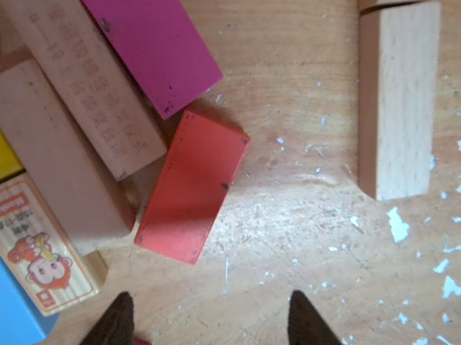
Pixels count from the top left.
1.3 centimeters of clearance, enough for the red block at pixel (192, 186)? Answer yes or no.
No.
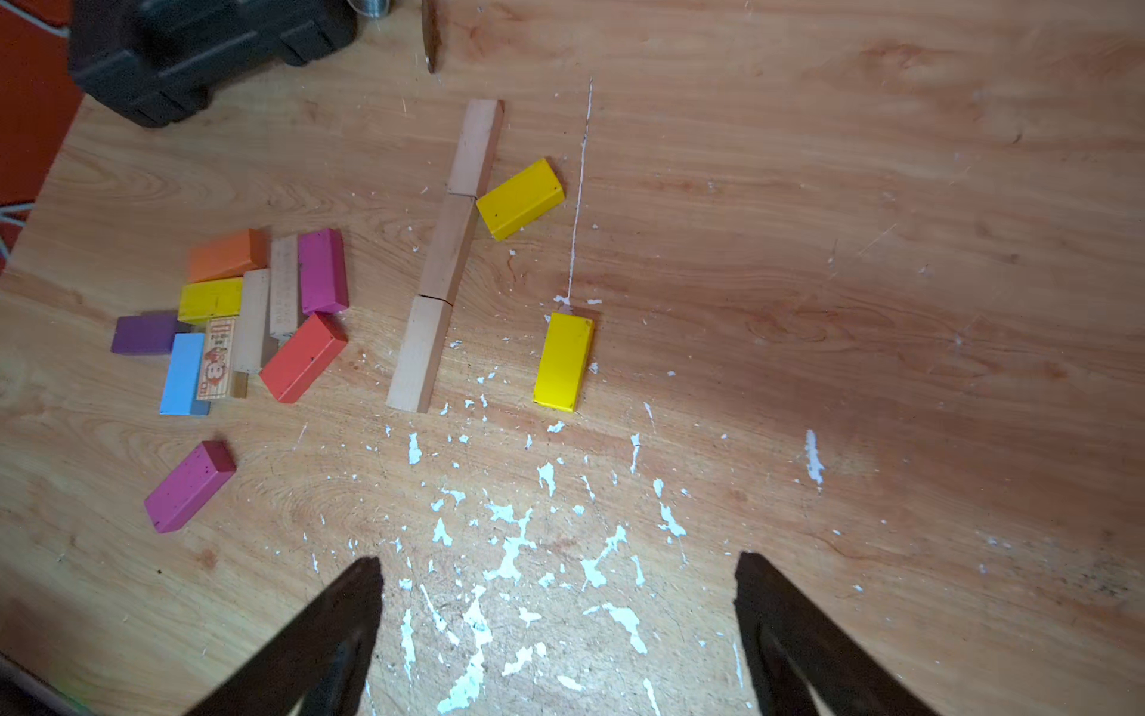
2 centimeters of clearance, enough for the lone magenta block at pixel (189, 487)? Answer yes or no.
No.
